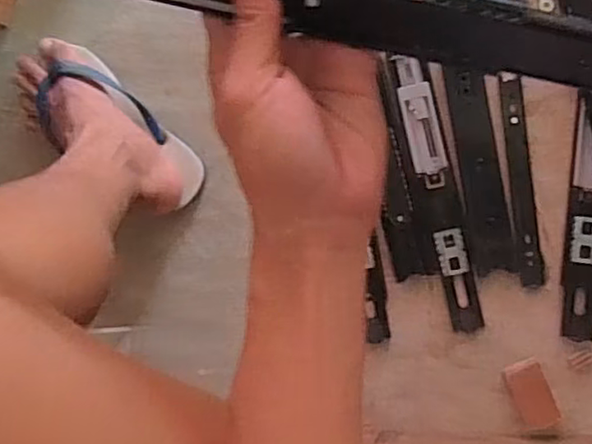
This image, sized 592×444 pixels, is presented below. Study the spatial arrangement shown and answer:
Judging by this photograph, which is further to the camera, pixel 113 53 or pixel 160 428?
pixel 113 53

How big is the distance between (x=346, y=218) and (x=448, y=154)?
40.0 centimetres

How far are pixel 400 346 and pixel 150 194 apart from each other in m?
0.315

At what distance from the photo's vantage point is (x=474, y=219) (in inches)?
25.73

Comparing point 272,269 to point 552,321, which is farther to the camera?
point 552,321

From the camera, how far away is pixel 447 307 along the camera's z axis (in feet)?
2.175

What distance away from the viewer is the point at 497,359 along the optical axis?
64.9cm

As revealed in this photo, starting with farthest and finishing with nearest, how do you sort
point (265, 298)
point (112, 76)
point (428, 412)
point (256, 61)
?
point (112, 76), point (428, 412), point (265, 298), point (256, 61)

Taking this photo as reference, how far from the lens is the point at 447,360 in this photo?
0.667m

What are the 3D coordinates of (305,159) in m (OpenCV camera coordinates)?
(0.005, -0.027, 0.269)

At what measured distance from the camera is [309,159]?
0.270 m

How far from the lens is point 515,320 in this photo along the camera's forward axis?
643 millimetres

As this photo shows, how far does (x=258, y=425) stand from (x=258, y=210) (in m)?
0.098

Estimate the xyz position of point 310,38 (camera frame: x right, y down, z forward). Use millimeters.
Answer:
(8, -90, 299)

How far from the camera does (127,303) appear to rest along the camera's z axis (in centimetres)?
76.0

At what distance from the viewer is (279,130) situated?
0.264 m

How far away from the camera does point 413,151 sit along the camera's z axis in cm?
66.6

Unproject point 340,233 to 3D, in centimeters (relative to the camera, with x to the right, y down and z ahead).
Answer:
(2.2, 0.5, 29.2)

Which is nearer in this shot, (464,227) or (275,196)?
(275,196)

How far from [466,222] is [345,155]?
1.332 ft

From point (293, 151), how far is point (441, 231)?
1.402ft

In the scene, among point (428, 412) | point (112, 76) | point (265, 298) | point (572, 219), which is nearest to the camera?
point (265, 298)

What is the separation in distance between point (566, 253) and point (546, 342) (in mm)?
96
